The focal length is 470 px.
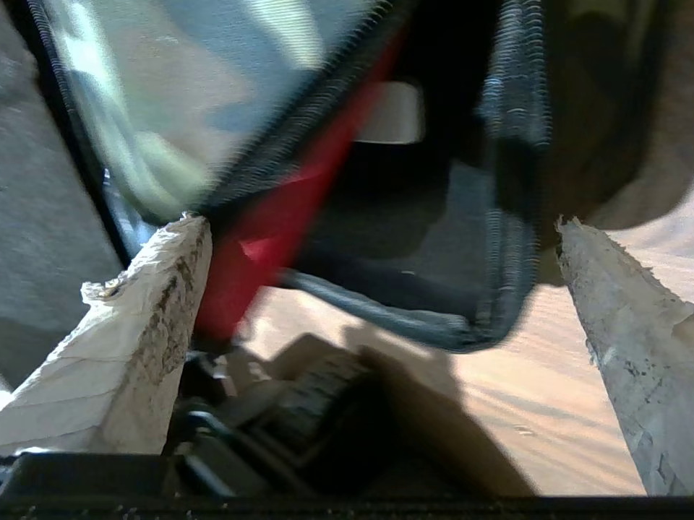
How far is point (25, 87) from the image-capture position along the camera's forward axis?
62.7cm

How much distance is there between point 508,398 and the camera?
1.386ft

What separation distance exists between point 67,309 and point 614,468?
2.465 feet

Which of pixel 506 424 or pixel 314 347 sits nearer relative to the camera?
pixel 506 424

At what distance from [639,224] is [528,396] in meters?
0.187

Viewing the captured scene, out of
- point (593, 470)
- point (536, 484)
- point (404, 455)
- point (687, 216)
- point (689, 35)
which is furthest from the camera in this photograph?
point (404, 455)

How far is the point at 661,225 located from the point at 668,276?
0.033 m

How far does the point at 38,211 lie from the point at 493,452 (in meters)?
0.679

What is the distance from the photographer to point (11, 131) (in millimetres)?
622

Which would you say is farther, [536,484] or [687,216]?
[536,484]

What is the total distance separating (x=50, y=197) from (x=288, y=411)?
478 millimetres

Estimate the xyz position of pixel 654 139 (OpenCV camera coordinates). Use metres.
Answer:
(0.172, -0.067, 0.259)

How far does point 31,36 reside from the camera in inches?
23.54

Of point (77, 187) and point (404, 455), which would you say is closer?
point (404, 455)

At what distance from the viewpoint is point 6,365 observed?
685 mm

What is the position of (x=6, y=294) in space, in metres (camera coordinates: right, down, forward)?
(-0.486, 0.049, 0.661)

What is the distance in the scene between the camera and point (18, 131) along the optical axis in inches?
24.68

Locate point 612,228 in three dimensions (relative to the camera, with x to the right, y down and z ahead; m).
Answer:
(0.168, -0.020, 0.295)

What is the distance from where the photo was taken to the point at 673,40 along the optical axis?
234 millimetres

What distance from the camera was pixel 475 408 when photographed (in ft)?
1.509

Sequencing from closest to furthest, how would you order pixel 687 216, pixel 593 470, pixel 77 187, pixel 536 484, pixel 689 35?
pixel 689 35 → pixel 687 216 → pixel 593 470 → pixel 536 484 → pixel 77 187

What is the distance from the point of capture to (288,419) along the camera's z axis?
1.645 ft

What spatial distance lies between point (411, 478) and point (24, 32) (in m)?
0.738
